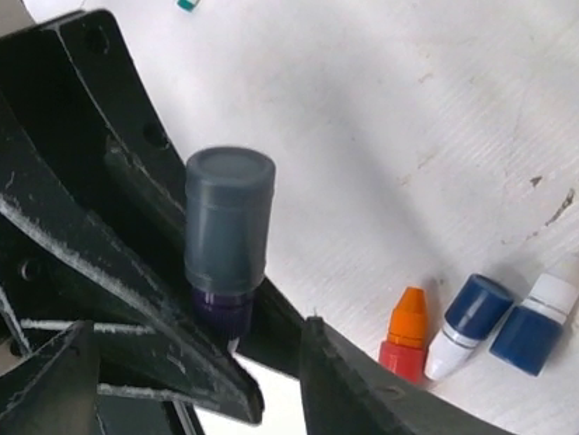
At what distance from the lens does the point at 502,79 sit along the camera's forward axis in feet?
0.981

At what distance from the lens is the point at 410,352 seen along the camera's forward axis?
0.282 m

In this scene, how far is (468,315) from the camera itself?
0.877 ft

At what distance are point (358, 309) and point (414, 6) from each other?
0.160m

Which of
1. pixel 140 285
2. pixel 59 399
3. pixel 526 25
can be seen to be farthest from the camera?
pixel 526 25

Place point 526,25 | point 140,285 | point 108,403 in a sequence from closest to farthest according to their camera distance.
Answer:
point 140,285 → point 526,25 → point 108,403

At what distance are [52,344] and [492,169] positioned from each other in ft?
0.759

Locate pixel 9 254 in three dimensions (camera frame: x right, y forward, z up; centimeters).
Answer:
(-8.3, 17.0, -1.1)

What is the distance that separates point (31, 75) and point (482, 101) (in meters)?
0.212

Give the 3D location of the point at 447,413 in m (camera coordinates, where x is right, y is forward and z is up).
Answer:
(0.023, 0.090, -0.029)

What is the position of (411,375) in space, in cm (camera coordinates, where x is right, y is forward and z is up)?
(5.5, 28.3, -7.3)

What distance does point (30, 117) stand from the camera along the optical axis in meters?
0.165

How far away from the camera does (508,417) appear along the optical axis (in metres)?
0.269

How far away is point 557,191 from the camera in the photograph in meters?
0.276

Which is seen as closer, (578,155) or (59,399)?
(59,399)

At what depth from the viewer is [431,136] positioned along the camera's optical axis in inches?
12.37

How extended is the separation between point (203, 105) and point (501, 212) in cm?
21.3

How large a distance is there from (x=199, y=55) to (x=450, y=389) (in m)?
0.275

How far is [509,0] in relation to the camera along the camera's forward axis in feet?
1.000

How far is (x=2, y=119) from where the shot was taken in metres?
0.155

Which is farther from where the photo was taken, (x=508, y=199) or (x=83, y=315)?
(x=508, y=199)

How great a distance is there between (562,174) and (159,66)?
292mm

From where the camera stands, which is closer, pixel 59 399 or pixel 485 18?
pixel 59 399
